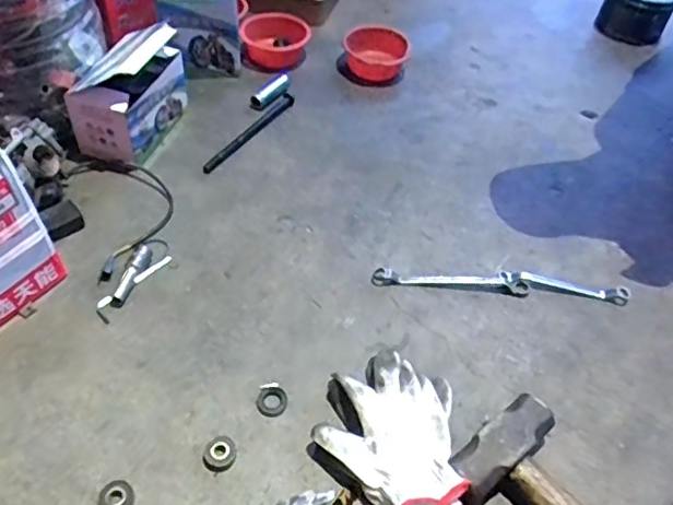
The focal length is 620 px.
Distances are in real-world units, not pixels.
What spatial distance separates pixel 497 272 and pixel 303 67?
0.537 m

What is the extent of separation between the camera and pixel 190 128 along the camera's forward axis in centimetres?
96.0

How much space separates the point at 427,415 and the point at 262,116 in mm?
552

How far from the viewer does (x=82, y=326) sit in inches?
27.63

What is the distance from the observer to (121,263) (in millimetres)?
756

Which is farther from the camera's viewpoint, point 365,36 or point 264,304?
point 365,36

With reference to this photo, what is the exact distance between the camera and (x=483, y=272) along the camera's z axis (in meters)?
0.802

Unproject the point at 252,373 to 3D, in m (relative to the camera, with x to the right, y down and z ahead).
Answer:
(-0.092, 0.133, 0.680)

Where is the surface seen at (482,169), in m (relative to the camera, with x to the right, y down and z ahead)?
(0.227, -0.129, 0.963)

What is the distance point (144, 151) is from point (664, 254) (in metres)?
0.762

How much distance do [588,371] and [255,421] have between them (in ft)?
1.268

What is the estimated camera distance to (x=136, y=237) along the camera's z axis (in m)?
0.809

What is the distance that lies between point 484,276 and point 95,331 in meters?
0.476

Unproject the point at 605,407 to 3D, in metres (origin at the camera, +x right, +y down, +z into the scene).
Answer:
(0.300, 0.172, 0.688)

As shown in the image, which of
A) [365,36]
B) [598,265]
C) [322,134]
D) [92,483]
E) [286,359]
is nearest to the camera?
[92,483]

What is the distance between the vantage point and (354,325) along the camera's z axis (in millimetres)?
731

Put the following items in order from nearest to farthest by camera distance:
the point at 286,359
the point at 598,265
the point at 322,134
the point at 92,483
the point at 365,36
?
1. the point at 92,483
2. the point at 286,359
3. the point at 598,265
4. the point at 322,134
5. the point at 365,36

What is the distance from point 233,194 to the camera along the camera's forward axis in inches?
34.36

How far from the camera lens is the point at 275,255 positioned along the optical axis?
2.621 ft

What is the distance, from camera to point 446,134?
101.5 cm

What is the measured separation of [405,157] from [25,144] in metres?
0.530

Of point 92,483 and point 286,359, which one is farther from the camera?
point 286,359

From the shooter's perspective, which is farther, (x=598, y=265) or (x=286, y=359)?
(x=598, y=265)
